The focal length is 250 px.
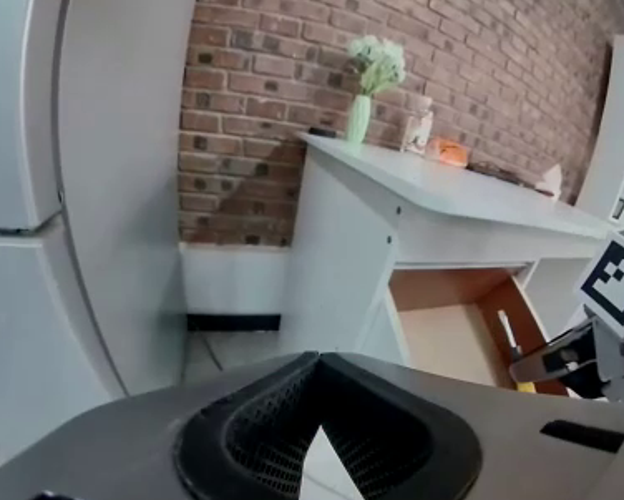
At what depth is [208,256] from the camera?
0.781m

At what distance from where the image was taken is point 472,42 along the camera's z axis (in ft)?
2.055

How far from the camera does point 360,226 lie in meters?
0.316

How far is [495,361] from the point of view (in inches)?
14.71

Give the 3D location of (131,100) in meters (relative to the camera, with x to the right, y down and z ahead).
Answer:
(-0.242, -0.196, 0.260)

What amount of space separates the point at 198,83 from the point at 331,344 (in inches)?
27.65

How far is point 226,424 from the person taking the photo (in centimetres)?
5.7

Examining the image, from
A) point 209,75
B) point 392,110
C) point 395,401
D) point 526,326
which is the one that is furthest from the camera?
point 392,110

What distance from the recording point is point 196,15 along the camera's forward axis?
0.462 metres

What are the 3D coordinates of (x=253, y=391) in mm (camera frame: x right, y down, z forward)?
(-19, 45, 74)

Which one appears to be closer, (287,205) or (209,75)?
(209,75)

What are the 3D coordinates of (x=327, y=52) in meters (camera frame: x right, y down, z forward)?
(0.043, -0.554, 0.585)

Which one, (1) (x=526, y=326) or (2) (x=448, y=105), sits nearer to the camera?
(1) (x=526, y=326)

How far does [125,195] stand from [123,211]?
0.023 meters

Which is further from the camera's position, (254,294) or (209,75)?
(254,294)

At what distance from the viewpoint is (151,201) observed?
16.85 inches

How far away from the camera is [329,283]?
43.3 centimetres

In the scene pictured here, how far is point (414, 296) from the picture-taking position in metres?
0.348

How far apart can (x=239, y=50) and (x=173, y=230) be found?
52.0 centimetres

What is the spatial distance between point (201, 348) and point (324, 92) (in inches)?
36.96

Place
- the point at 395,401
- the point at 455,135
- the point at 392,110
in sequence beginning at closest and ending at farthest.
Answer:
the point at 395,401, the point at 392,110, the point at 455,135

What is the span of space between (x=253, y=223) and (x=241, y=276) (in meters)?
0.190

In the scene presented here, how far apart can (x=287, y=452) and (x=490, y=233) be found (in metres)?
0.309
